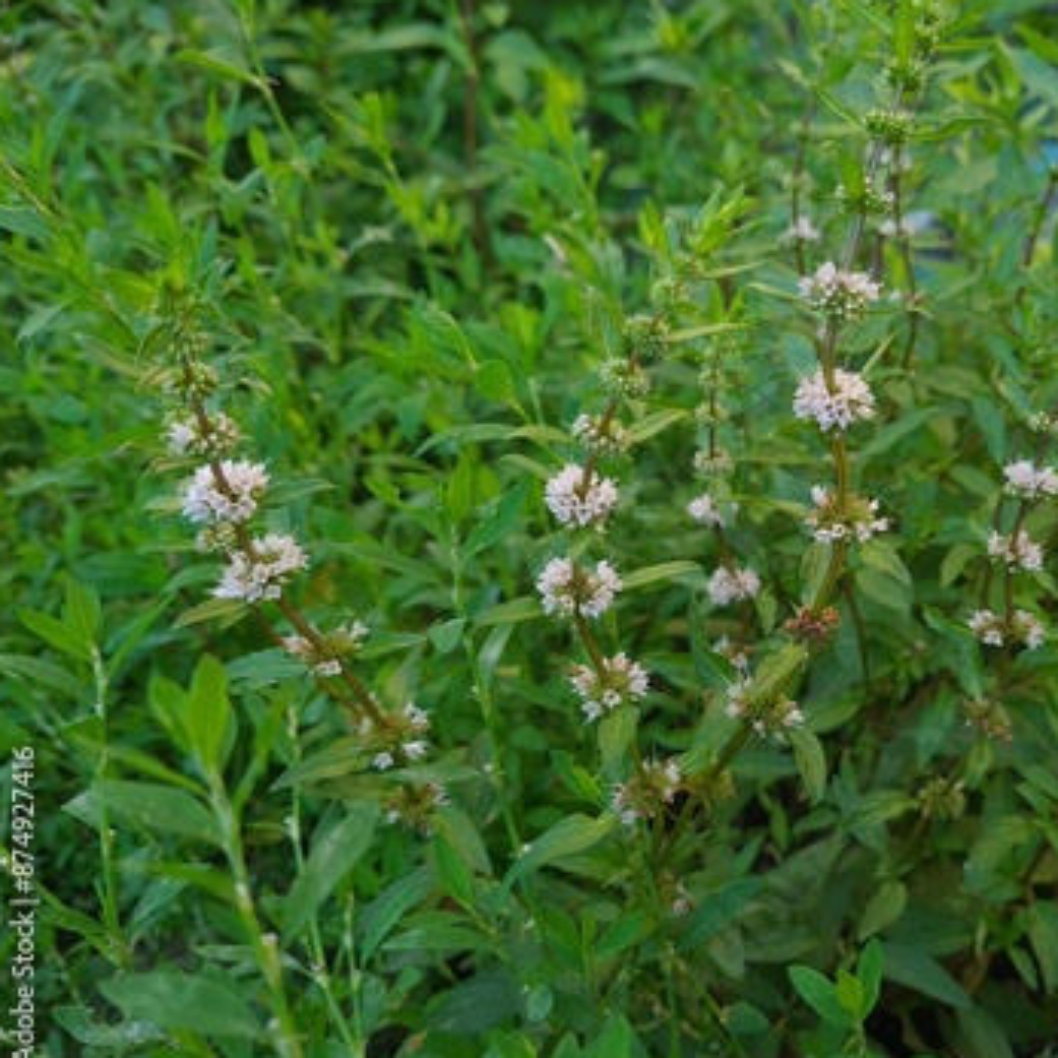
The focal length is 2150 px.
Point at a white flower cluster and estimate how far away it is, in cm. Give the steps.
Position in the image: (260, 568)
Edge pixels: (214, 596), (300, 547)
Apparent size = sqrt((300 - 214)**2 + (596 - 547)**2) = 99 px
True size ~ 2.1 cm
Distance = focal length * true size / apparent size = 2150 * 2.1 / 99 = 45.6 cm
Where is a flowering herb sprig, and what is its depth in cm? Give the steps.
Position in the image: (275, 565)
Edge pixels: (160, 315), (428, 827)
Apparent size = sqrt((428 - 160)**2 + (827 - 315)**2) = 578 px
True size ~ 12.3 cm
Distance = focal length * true size / apparent size = 2150 * 12.3 / 578 = 45.8 cm
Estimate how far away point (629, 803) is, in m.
0.483
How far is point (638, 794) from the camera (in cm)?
48.3
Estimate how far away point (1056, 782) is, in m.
0.534
